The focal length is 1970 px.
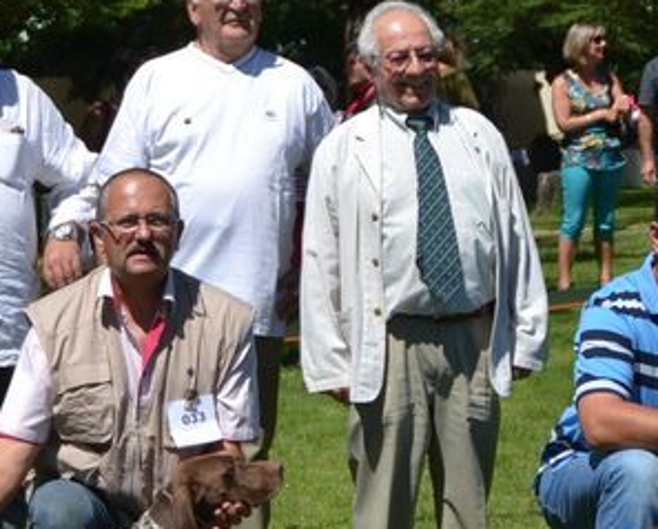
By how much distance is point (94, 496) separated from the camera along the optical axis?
5.06 meters

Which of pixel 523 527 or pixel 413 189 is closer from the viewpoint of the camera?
pixel 413 189

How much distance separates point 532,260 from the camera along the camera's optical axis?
5.88 metres

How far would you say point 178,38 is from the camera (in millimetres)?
23848

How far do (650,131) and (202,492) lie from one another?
27.5ft

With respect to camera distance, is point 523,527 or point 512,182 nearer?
point 512,182

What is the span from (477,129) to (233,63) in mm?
793

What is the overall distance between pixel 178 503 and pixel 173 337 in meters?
0.58

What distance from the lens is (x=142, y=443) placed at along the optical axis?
5.06m

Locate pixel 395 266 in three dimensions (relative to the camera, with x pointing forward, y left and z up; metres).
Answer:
(5.70, -0.19, -0.01)

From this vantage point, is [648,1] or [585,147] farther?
[648,1]

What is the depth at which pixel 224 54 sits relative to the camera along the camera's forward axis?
6063mm

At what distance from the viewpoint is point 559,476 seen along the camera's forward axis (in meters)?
5.34

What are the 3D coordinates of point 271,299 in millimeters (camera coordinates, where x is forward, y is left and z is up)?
(6064, 176, -109)

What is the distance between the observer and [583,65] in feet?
40.4

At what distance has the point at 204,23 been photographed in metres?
6.07

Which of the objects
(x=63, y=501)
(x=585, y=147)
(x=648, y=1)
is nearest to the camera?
(x=63, y=501)

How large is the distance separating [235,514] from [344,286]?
1.26 m

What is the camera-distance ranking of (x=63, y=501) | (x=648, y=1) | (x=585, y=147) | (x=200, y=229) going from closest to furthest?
1. (x=63, y=501)
2. (x=200, y=229)
3. (x=585, y=147)
4. (x=648, y=1)

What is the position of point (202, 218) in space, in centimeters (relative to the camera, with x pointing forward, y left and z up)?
(597, 38, 14)

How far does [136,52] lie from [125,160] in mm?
14914

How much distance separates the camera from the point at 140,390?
200 inches

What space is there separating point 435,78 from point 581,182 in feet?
21.8
